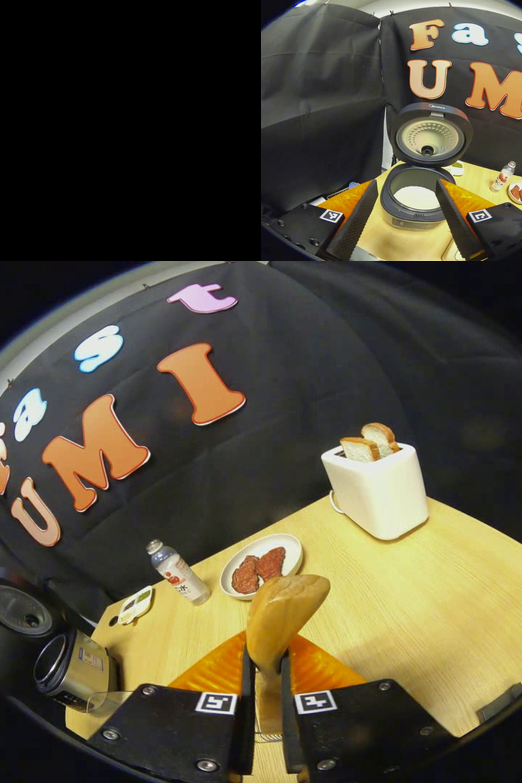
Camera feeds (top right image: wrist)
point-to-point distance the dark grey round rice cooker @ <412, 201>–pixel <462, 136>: 12 inches
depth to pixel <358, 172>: 45 inches
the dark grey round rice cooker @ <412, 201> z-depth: 15 inches
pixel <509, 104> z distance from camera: 18 inches
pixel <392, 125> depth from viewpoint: 14 inches
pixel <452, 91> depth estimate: 27 inches
